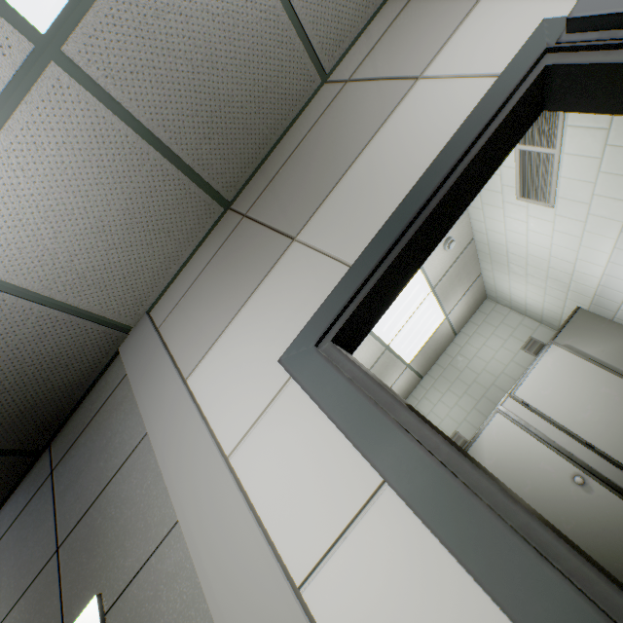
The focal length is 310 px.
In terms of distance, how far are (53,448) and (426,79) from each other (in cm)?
303

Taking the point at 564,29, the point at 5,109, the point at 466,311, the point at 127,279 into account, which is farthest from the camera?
the point at 466,311

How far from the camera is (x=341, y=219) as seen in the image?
4.70ft

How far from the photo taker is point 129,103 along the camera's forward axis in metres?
1.45

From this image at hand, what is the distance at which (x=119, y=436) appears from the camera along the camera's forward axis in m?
1.69

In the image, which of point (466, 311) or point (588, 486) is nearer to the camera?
point (588, 486)

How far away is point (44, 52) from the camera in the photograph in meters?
1.23

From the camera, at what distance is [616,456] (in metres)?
3.31

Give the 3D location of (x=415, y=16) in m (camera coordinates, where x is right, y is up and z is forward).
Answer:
(0.58, 1.65, 1.74)

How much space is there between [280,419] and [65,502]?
1.48 metres

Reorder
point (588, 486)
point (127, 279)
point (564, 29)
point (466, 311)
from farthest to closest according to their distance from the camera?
point (466, 311) > point (588, 486) > point (127, 279) > point (564, 29)

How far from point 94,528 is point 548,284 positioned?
5007 mm

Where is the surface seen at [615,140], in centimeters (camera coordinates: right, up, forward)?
(199, 112, 204)

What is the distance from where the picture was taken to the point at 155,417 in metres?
1.54

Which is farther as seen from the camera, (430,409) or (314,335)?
(430,409)

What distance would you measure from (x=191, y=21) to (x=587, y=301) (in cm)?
469

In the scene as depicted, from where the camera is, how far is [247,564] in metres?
1.01

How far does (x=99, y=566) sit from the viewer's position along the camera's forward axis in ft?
4.57

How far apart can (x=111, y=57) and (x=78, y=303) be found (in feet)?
3.93

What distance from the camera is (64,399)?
1.94 metres

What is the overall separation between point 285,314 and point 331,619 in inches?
39.3

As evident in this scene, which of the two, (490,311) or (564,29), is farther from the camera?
(490,311)

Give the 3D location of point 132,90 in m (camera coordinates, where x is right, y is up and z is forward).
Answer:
(-0.82, 1.02, 1.44)
